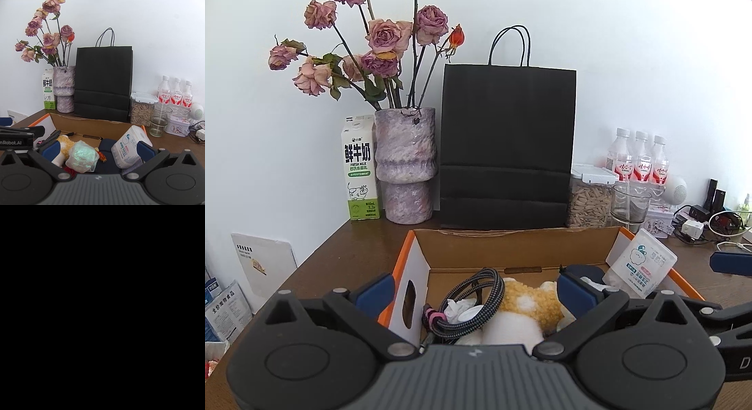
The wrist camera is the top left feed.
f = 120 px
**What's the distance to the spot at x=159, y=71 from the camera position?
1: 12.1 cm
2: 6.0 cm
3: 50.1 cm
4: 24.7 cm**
3

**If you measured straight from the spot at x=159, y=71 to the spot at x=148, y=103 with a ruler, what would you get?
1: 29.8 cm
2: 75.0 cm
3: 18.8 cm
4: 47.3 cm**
3

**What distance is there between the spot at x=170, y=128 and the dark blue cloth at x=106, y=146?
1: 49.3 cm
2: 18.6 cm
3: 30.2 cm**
3

